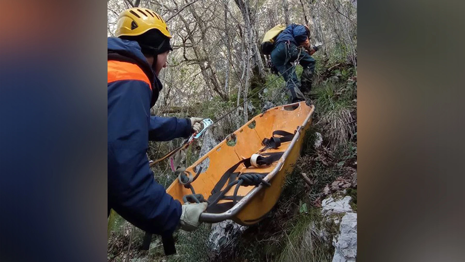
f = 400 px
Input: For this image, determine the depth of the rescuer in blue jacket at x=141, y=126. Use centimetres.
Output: about 187.1 centimetres
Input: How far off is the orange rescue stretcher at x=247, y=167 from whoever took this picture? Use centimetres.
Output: about 247.6 centimetres
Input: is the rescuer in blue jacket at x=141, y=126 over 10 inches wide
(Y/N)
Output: Y
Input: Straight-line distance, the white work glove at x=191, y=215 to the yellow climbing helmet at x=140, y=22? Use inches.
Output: about 39.0 inches
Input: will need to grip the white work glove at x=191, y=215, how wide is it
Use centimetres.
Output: about 11.9 centimetres
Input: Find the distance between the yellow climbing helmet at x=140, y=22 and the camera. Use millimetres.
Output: about 1999 millimetres
